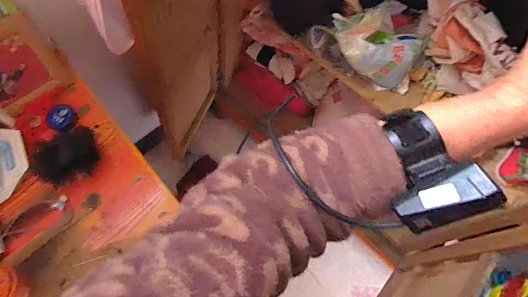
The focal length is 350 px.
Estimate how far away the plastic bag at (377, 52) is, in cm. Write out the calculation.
Endpoints: (387, 0), (387, 90)
True size ≈ 20.3 cm
Apparent size = 90 - 0 = 90 px
Depth = focal length * true size / apparent size = 350 * 20.3 / 90 = 78.9 cm
